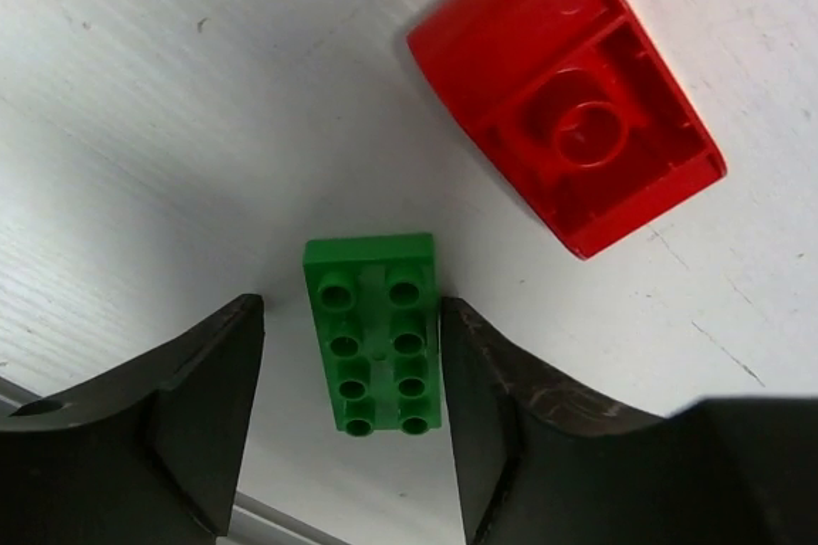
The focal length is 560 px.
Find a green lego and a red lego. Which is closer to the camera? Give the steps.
Green lego: at (372, 335), depth ≈ 14.7 cm
Red lego: at (564, 156), depth ≈ 10.2 cm
Depths: 10.2 < 14.7
Closer: red lego
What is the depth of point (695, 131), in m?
0.10
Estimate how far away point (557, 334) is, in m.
0.15
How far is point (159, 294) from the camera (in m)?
0.15
